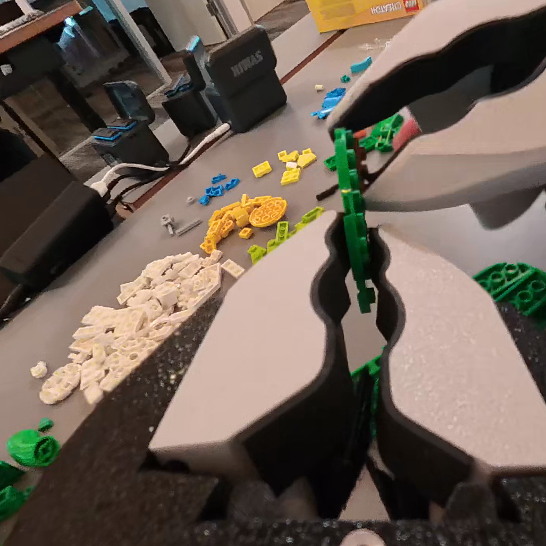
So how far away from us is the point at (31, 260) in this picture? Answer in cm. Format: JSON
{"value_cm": 40.6}

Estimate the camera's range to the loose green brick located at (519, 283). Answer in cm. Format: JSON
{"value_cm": 17.3}

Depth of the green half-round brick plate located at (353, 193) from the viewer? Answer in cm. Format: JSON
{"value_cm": 11.2}

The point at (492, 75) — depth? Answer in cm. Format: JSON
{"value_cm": 14.6}

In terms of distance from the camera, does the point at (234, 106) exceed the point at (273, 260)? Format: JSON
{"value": true}

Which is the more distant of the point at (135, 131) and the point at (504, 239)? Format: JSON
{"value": "point at (135, 131)"}

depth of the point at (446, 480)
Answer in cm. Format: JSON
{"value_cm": 6.5}

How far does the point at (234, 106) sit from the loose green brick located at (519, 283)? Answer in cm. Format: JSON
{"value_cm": 38.2}

